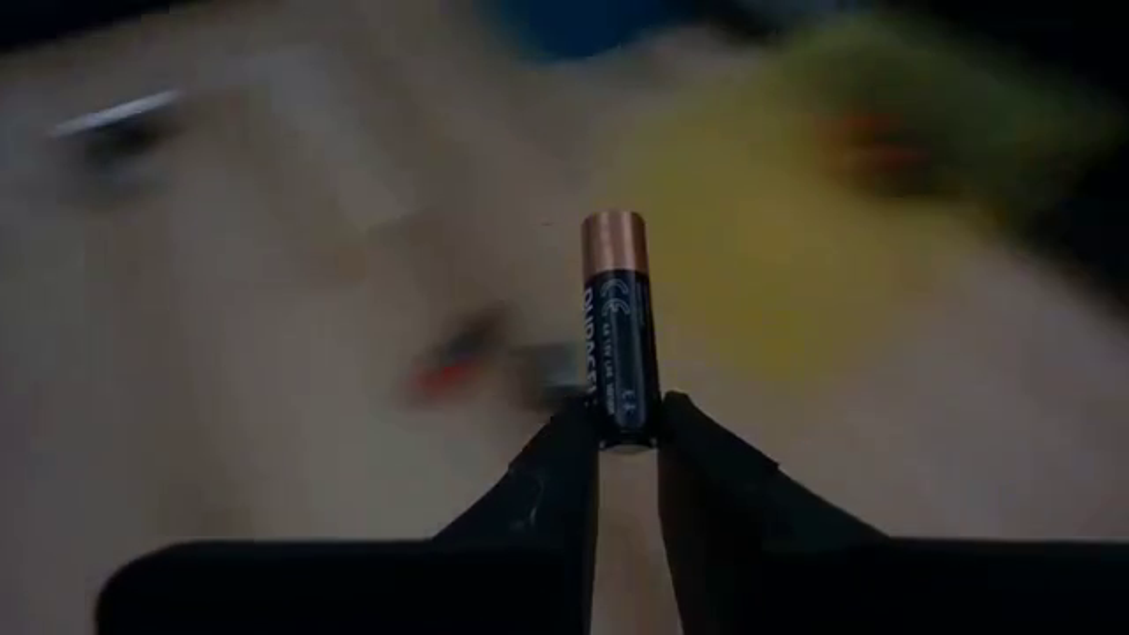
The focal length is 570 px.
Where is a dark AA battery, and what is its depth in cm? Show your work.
Position in the image: (621, 358)
Edges: (585, 330), (654, 327)
Apparent span = √((654 - 585)² + (330 - 327)²) = 69 px
Real span ≈ 1.2 cm
Depth = focal length × real span / apparent span = 570 × 1.2 / 69 = 9.9 cm
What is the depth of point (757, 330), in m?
0.26
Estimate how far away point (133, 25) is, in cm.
41.1
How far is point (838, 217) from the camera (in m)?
0.30
